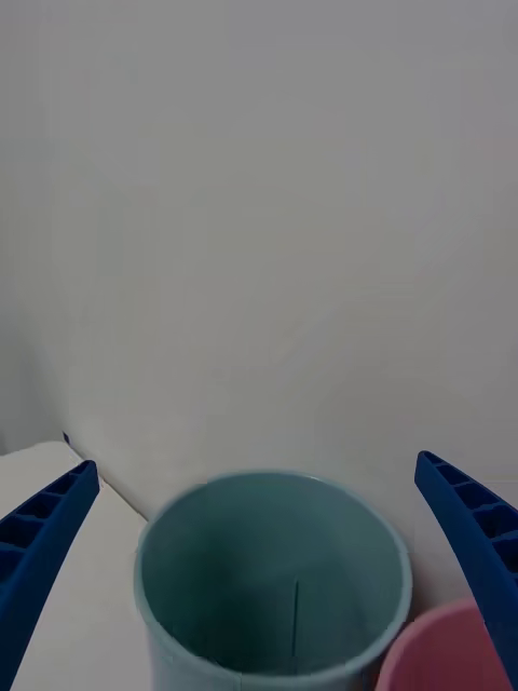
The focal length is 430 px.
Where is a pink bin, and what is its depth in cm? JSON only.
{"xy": [453, 658], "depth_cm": 22.2}
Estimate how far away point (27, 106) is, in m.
0.619
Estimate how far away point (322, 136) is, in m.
0.280
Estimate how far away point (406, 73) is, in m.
0.234
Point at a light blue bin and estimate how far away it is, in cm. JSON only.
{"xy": [217, 584], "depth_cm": 34.1}
